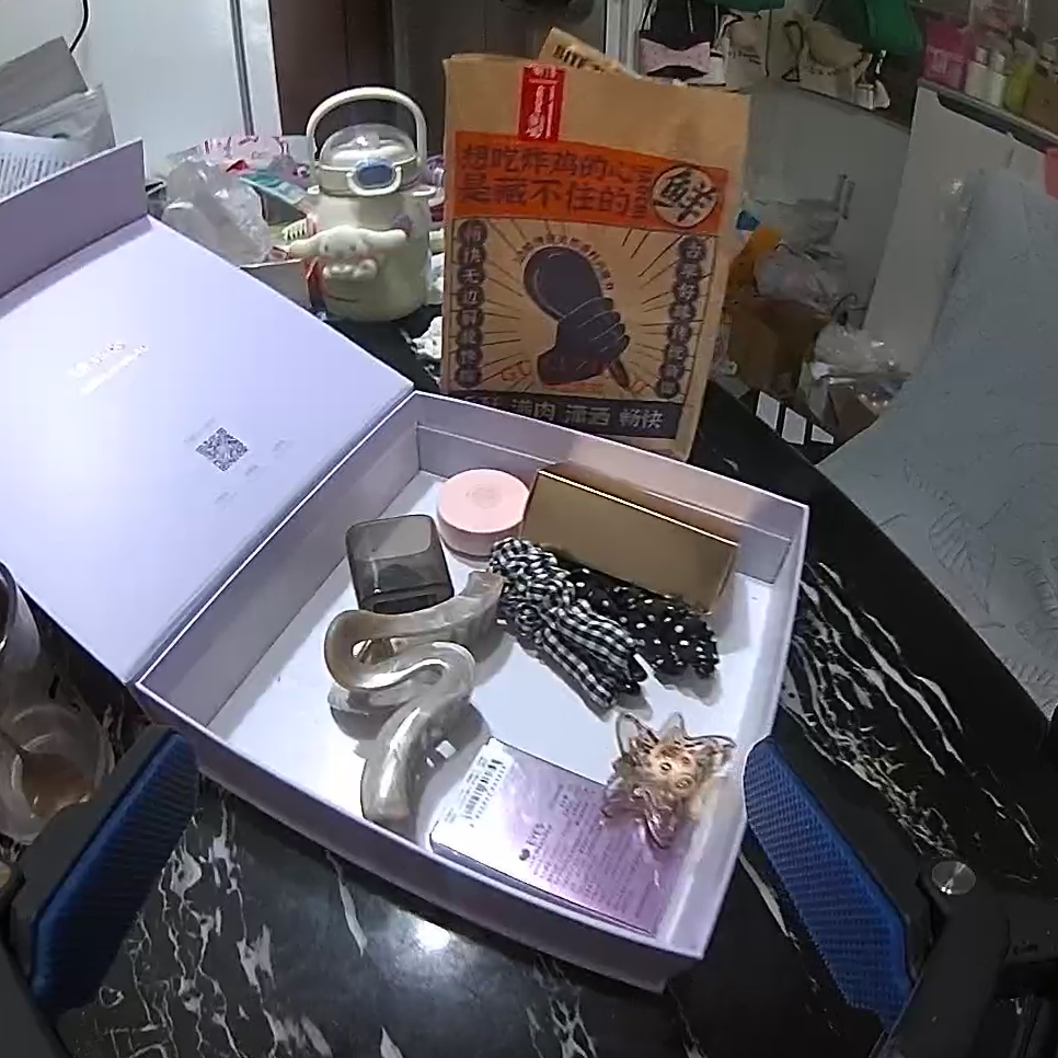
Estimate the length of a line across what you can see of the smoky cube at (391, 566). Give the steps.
Physical span ≈ 4.3 cm
Endpoints: (351, 576), (443, 554)
Apparent span = √((443 − 351)² + (576 − 554)²) = 95 px
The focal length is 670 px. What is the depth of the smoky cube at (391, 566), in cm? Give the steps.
Distance from the camera = focal length × physical span / apparent span = 670 × 4.3 / 95 = 30.3 cm
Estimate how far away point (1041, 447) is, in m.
0.57
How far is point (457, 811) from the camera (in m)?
0.24
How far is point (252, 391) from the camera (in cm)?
32.2
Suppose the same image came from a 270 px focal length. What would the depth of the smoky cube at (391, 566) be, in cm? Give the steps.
Distance from the camera = focal length × physical span / apparent span = 270 × 4.3 / 95 = 12.2 cm
